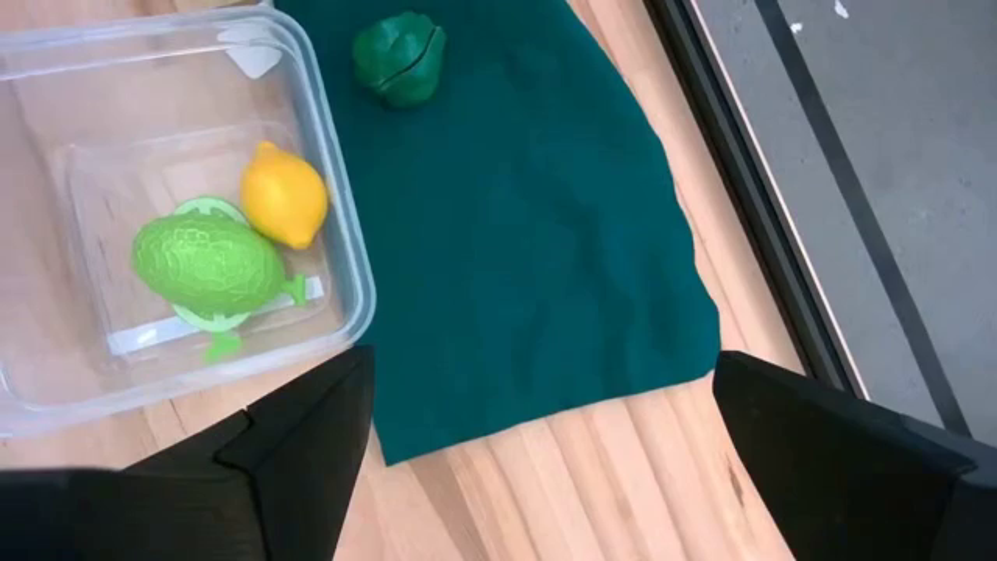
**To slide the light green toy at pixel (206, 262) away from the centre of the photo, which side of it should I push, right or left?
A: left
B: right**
B

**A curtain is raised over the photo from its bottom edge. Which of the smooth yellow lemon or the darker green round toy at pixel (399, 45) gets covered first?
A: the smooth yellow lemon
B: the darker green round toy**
A

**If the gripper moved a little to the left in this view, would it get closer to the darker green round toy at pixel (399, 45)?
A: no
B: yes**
B

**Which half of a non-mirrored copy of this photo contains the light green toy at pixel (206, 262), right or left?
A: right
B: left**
B

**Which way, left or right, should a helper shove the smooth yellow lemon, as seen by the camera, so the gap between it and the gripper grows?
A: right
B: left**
B

